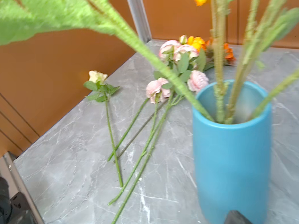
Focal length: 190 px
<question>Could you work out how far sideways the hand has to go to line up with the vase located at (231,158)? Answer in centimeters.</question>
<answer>10.4 cm right</answer>
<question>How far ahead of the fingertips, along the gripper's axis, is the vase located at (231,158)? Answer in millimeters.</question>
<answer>89 mm</answer>
